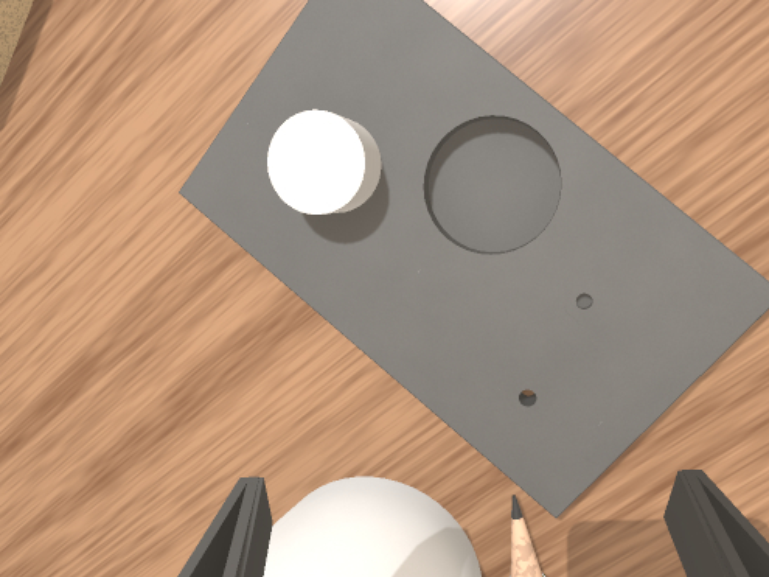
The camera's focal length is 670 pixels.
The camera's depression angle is 74 degrees.
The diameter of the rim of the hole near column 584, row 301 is 0.2 in.
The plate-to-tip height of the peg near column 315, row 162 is 0.8 in.
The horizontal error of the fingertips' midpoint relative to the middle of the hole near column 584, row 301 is 1.1 in.
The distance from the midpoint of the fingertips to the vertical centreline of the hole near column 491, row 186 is 2.0 in.
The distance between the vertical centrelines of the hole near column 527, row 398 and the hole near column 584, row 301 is 1.4 in.
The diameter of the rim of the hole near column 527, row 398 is 0.2 in.
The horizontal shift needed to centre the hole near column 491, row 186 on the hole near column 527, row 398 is 2.7 in.
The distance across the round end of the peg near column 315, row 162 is 1.2 in.
